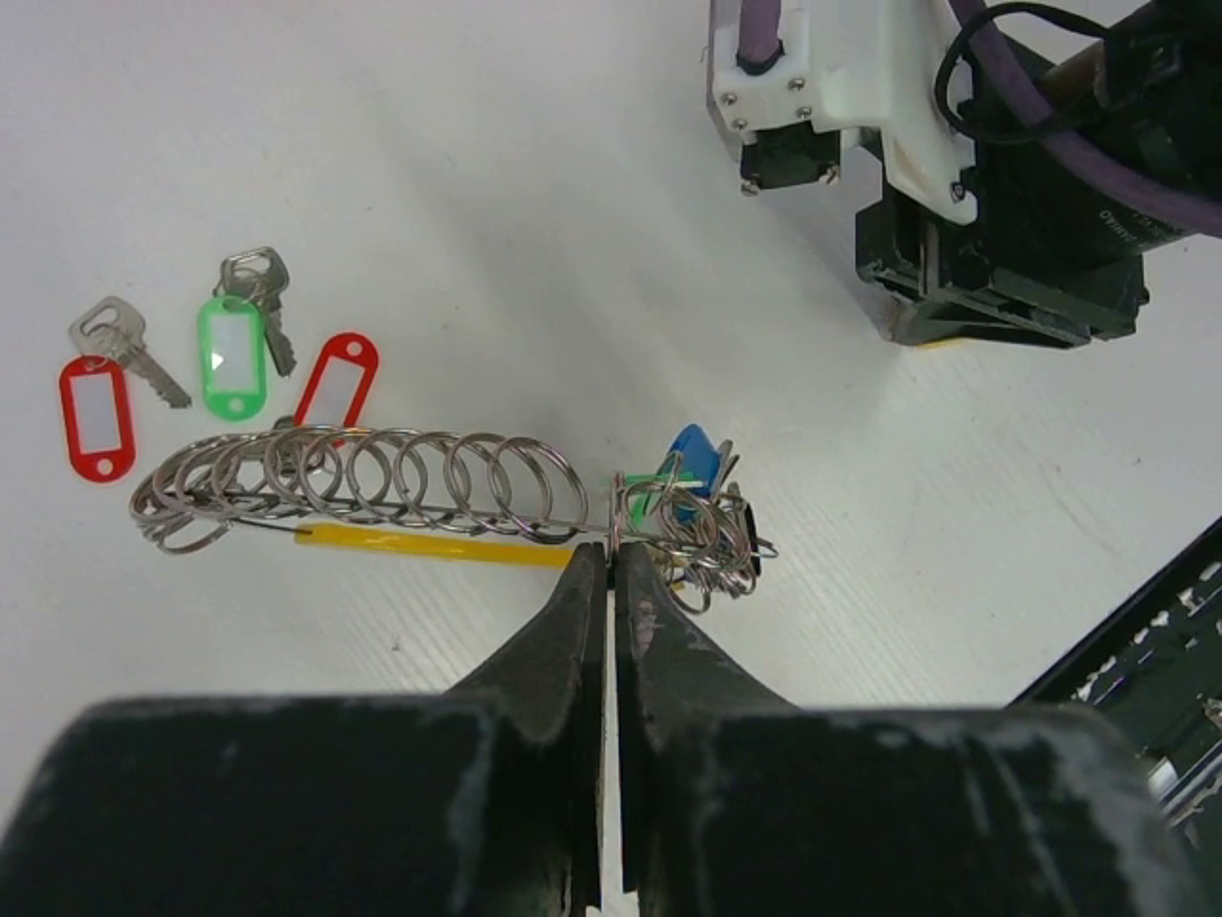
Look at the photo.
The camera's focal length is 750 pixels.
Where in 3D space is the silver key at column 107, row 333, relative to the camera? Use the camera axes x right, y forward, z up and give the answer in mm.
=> (-198, 283, 48)
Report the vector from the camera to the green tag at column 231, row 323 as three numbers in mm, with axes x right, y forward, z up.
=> (-151, 286, 51)
